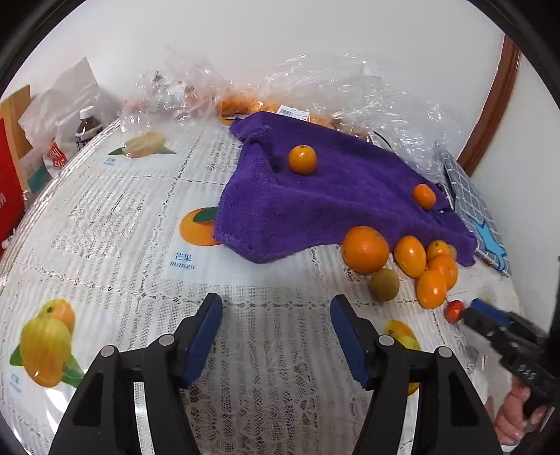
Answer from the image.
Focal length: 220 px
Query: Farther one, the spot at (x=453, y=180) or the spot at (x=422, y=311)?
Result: The spot at (x=453, y=180)
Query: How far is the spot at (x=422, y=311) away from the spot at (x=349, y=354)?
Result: 0.135 metres
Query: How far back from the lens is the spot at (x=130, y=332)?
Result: 0.093 metres
